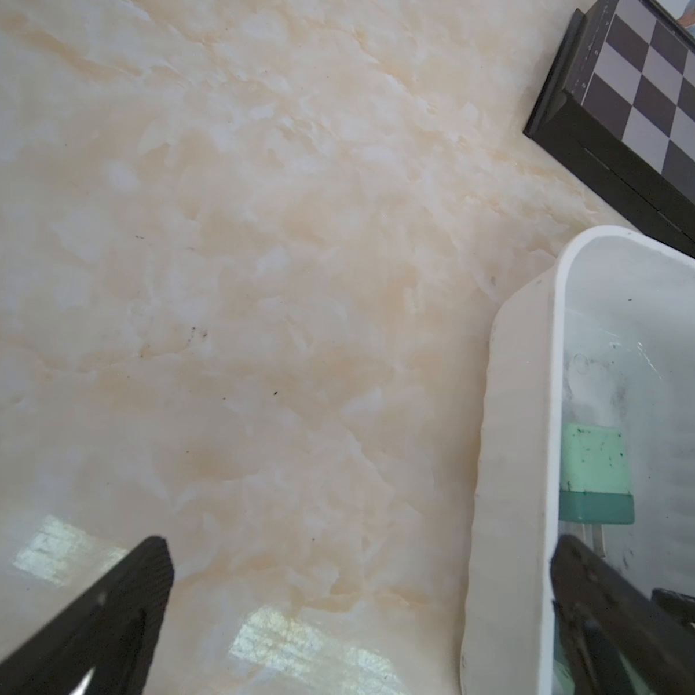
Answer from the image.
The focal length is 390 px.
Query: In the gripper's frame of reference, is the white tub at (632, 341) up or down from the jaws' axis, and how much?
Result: 2.6 centimetres down
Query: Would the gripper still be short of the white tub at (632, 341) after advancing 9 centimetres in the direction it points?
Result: Yes
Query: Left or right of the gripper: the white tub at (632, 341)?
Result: Right
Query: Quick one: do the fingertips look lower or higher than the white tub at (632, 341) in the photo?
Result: Lower
